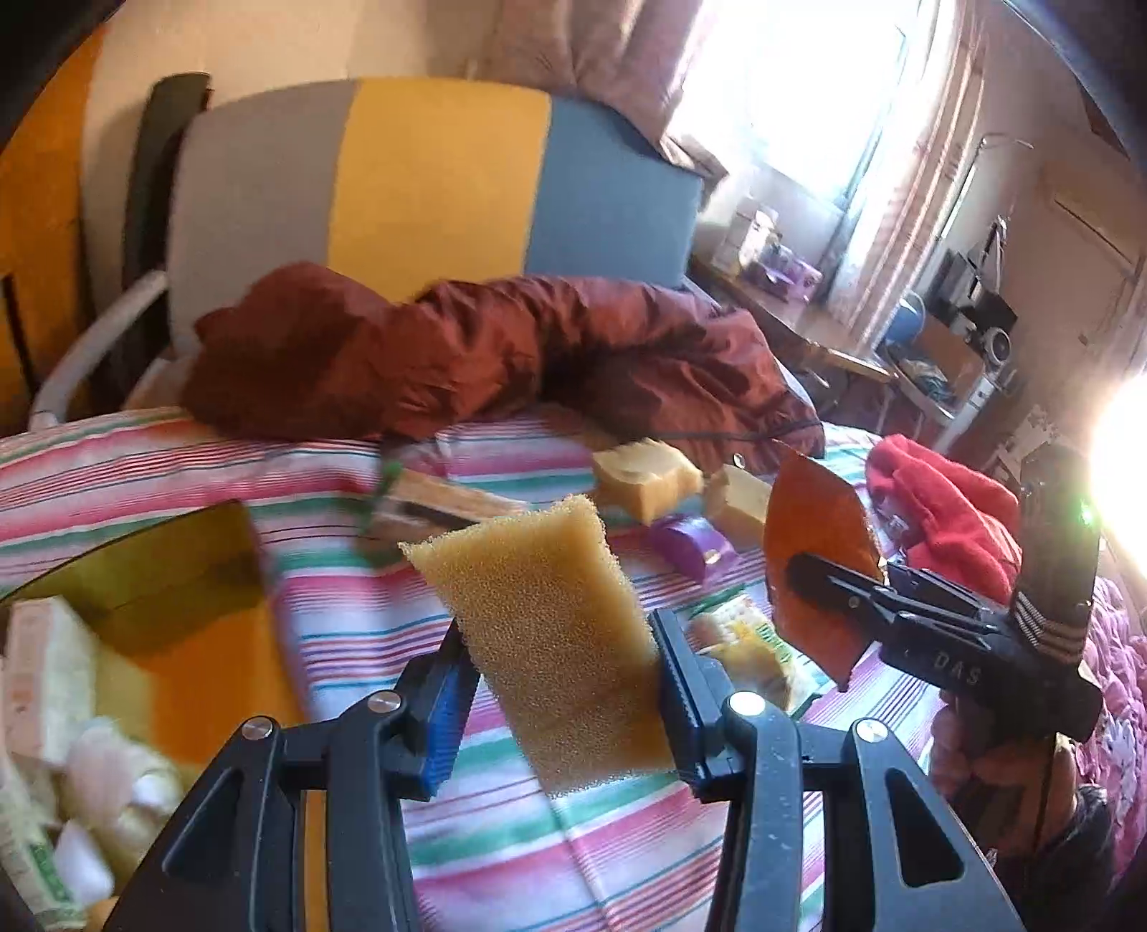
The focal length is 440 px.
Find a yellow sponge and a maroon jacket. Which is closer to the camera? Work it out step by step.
Yellow sponge: at (552, 631), depth ≈ 10.0 cm
Maroon jacket: at (467, 358), depth ≈ 29.4 cm
Depths: 10.0 < 29.4
Answer: yellow sponge
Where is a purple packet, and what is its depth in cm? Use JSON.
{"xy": [687, 544], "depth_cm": 30.8}
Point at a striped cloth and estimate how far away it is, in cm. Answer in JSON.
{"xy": [344, 624], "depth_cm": 22.5}
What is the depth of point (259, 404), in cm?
26.4
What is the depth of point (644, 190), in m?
0.746
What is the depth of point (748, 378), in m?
0.405
